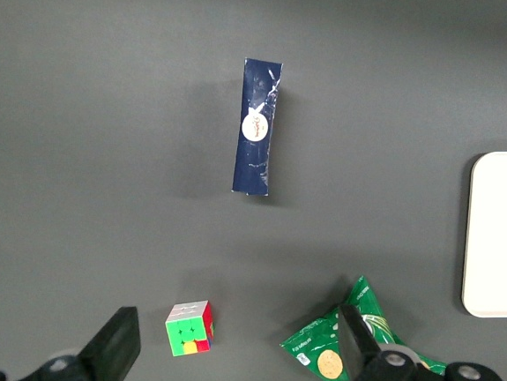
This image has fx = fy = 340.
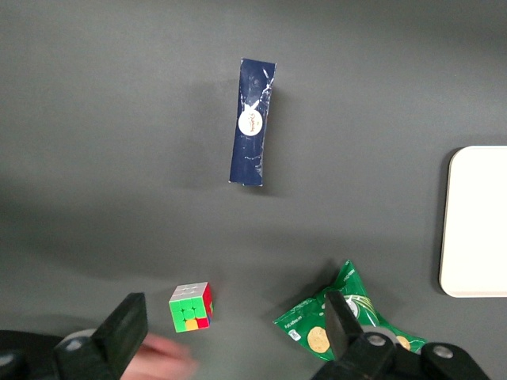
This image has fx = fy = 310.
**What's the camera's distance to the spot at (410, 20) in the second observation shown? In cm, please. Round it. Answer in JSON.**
{"result_cm": 47}

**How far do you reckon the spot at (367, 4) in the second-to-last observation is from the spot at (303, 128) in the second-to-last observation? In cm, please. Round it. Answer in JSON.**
{"result_cm": 20}

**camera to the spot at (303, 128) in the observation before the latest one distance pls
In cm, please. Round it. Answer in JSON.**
{"result_cm": 52}

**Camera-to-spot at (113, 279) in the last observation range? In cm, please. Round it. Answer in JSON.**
{"result_cm": 53}

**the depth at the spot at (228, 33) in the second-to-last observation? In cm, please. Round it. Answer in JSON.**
{"result_cm": 50}

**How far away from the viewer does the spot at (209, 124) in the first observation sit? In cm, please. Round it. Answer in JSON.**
{"result_cm": 52}

